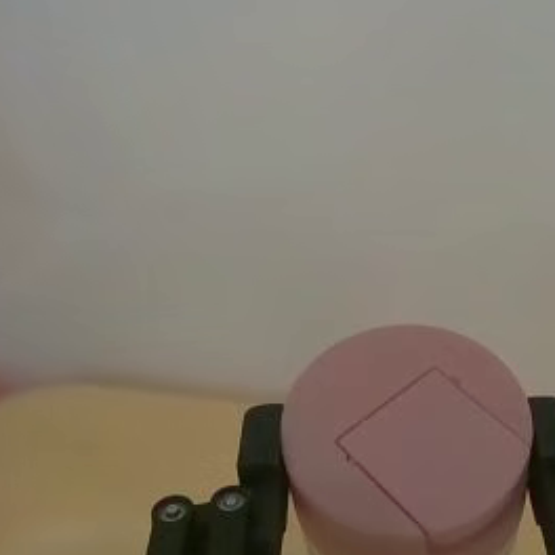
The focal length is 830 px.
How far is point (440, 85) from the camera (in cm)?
26.4
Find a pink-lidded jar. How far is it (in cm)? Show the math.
Position in the image: (402, 438)
Edge pixels: (288, 471), (527, 455)
Span in pixels = sqrt((527 - 288)^2 + (471 - 455)^2) = 240 px
Actual span: about 4.6 cm
Distance = focal length * actual span / span in pixels = 830 * 4.6 / 240 = 15.9 cm
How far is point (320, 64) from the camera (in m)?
0.267
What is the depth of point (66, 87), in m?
0.288
